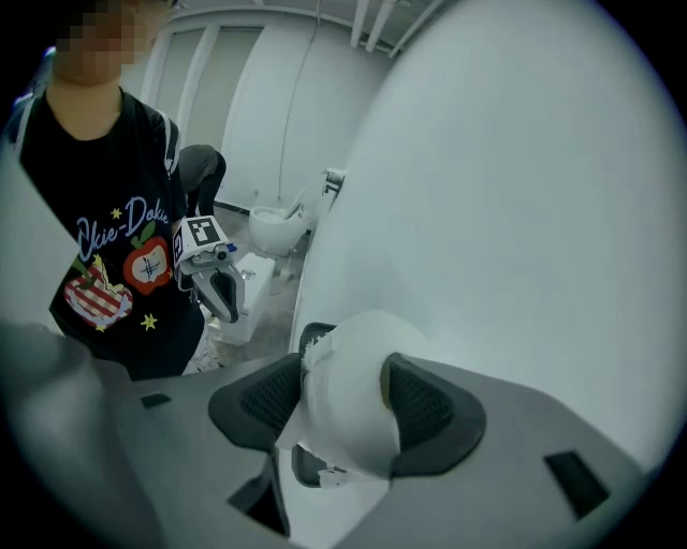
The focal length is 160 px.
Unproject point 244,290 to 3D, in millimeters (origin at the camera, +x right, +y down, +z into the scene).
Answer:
(-185, 31, 271)

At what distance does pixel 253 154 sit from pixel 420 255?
206.9cm

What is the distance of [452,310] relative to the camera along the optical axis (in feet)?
0.352

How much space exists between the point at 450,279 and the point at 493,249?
4.0 centimetres

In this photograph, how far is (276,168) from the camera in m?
1.503

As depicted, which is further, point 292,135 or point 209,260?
point 292,135

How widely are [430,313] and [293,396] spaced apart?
4.70 inches

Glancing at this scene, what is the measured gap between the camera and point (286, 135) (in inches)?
51.89

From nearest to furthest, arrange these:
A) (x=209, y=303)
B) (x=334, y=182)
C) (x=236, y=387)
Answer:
(x=236, y=387) → (x=209, y=303) → (x=334, y=182)

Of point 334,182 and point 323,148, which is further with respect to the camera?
point 323,148

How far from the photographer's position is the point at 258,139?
1313mm

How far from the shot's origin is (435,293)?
128mm

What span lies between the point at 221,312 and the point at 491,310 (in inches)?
12.43

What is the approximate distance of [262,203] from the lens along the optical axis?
5.602 feet

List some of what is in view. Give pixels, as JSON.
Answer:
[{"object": "roll", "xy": [349, 409]}]

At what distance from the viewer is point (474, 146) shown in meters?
0.109

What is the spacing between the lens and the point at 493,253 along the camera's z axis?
86mm

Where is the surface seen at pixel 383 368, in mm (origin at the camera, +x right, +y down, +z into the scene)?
(23, 55, 84)
